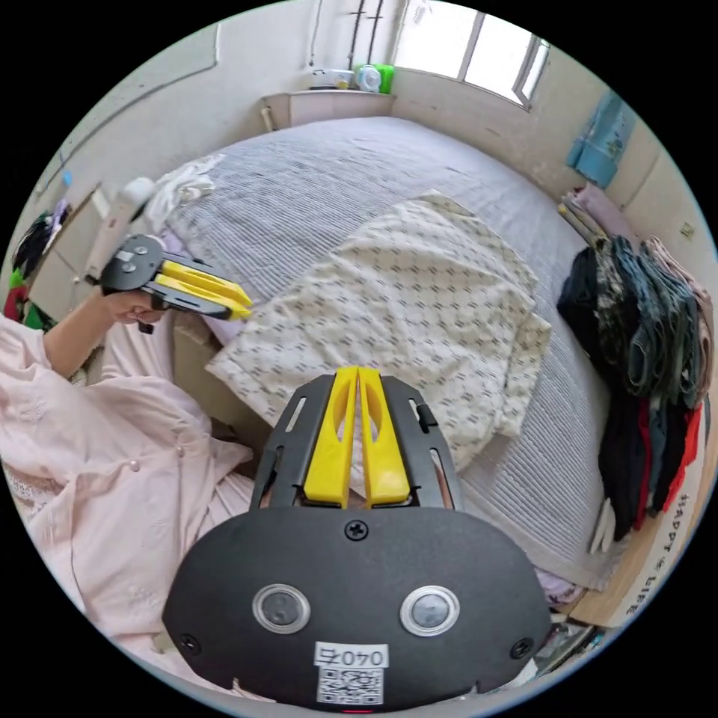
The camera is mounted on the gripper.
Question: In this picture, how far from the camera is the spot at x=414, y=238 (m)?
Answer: 0.29 meters

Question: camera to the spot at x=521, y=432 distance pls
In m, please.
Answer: 0.26 meters

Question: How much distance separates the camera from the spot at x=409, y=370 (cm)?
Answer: 23 centimeters

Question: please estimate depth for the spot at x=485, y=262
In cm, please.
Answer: 31 centimeters

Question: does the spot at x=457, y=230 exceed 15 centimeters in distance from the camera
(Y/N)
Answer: Y

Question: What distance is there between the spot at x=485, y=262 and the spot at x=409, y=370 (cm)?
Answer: 27 centimeters

